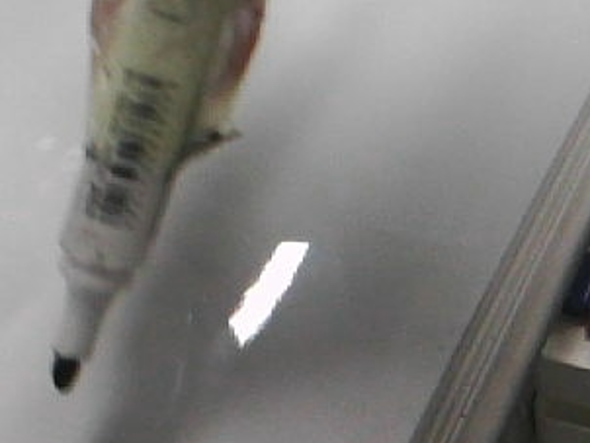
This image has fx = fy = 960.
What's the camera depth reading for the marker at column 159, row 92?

6.2 inches

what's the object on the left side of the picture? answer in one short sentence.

it's a marker with a dark tip pointing down.

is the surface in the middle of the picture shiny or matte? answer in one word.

shiny

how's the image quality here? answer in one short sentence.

it's a bit blurry and grainy, with a bright glare spot near the middle.

